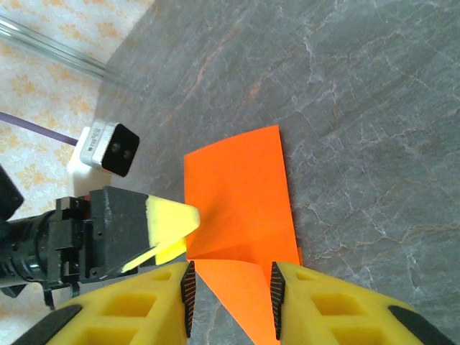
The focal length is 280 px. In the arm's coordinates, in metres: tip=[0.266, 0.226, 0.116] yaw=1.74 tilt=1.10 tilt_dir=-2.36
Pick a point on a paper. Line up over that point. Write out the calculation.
Paper: pixel (235, 176)
Where the gripper would land: (370, 276)
Gap right in the picture ≈ -0.095 m
Gap up in the picture ≈ 0.081 m
Picture right, in the arm's axes = (cos(yaw), sin(yaw)) = (cos(1.74), sin(1.74)) = (-0.168, 0.986)
Picture up, in the arm's axes = (-sin(yaw), cos(yaw)) = (-0.986, -0.168)
Move = gap right × picture right + gap up × picture up = -0.095 × (-0.168, 0.986) + 0.081 × (-0.986, -0.168) = (-0.064, -0.107) m
New position = tip + move = (0.266, 0.226) + (-0.064, -0.107) = (0.202, 0.119) m
Distance to move = √((-0.064)² + (-0.107)²) = 0.125 m
Already lined up (within 0.02 m)? 0.125 ≥ 0.02, so no
